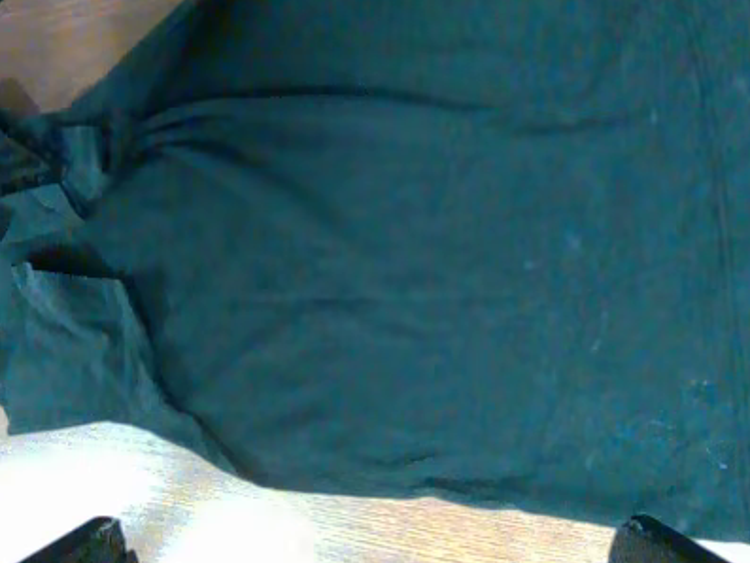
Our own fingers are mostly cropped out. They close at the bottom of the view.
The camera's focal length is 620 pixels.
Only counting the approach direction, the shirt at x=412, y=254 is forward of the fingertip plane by 10.0 inches.
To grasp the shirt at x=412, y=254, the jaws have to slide right.
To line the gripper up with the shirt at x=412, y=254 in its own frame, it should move 0.9 inches right and 1.3 inches down.
